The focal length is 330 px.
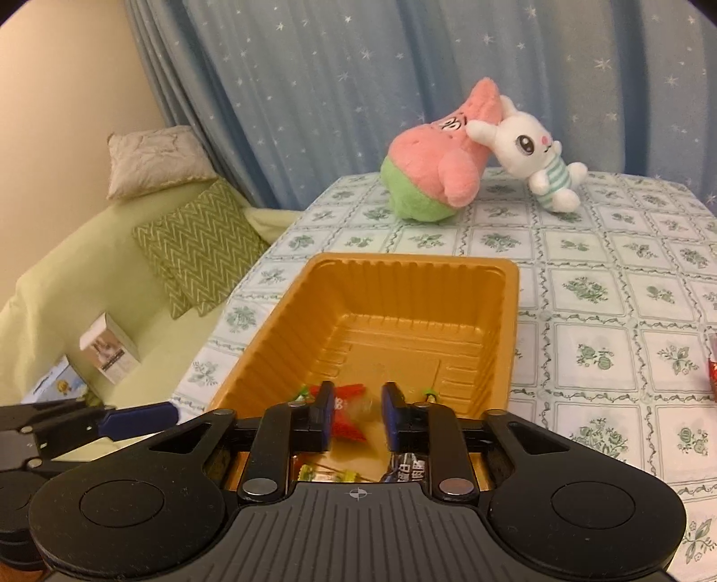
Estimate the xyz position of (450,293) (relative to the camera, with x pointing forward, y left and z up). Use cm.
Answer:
(30.9, -8.8, 1.5)

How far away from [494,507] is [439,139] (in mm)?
451

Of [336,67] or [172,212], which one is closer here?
[336,67]

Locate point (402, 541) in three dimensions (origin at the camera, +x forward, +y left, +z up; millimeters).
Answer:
(44, -7, -37)

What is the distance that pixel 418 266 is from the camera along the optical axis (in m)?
0.310

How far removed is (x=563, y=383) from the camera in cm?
24.2

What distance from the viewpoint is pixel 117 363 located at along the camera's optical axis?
0.892m

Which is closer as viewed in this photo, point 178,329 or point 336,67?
point 336,67

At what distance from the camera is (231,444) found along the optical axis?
8.1 centimetres

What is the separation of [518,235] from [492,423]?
385 mm

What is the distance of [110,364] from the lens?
0.876 m

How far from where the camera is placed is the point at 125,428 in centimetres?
15.4

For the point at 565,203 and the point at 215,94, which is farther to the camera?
the point at 215,94

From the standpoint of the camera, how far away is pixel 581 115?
1.499ft

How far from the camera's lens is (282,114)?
38.18 inches

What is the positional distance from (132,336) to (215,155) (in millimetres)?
779

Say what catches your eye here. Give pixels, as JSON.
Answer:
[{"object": "clear wrapper", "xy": [365, 404]}, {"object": "red candy", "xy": [712, 373]}]

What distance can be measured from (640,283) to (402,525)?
0.397m
